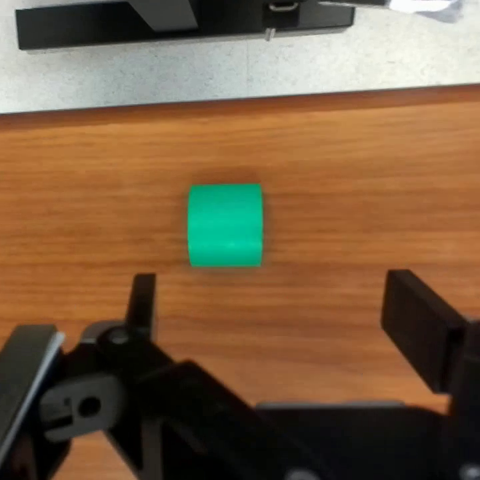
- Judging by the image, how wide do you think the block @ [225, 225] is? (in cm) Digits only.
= 3.0
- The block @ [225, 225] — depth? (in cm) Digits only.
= 19.1
